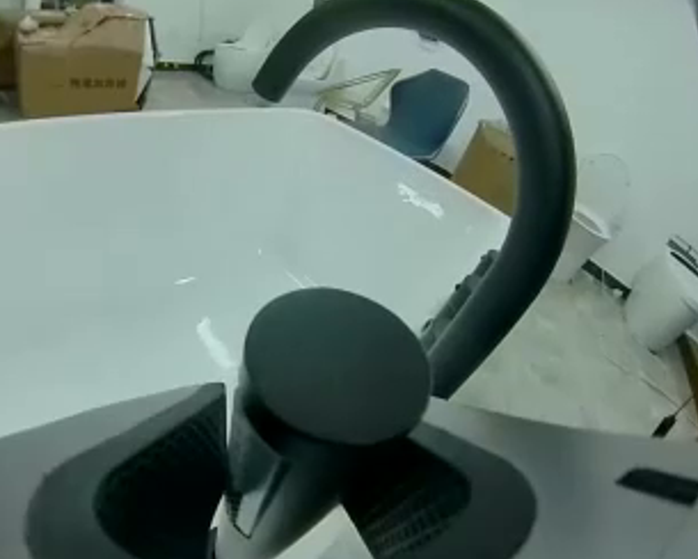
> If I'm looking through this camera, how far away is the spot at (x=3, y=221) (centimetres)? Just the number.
42.8
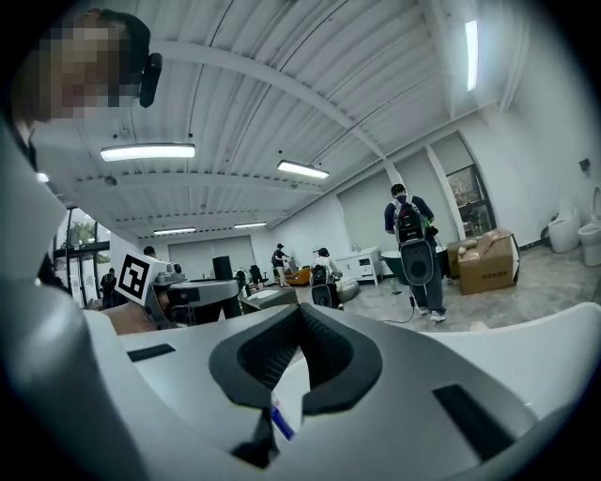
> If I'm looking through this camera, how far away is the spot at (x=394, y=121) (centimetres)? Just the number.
184.2
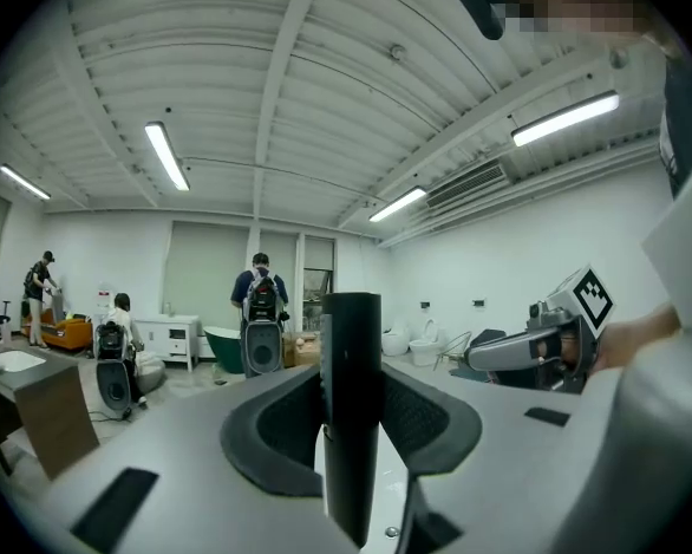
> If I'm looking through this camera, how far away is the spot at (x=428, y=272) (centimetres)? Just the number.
352.4
